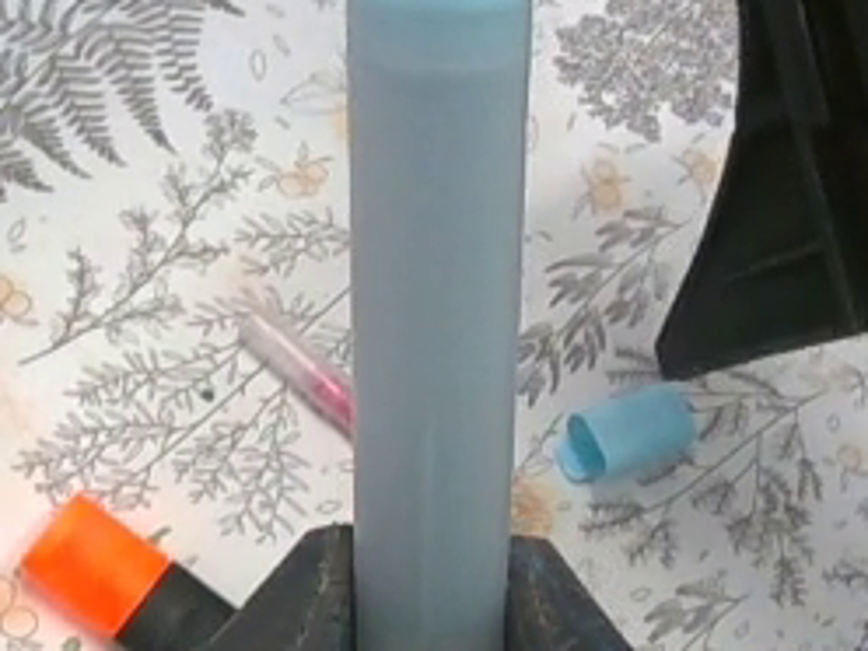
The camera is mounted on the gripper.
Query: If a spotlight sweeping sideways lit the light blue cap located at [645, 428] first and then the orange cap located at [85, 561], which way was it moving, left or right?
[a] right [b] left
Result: [b]
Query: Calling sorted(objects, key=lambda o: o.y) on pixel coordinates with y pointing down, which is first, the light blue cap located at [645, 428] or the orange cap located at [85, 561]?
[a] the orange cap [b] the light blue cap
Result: [b]
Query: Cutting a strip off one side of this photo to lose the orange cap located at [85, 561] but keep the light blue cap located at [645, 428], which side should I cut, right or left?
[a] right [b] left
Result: [b]
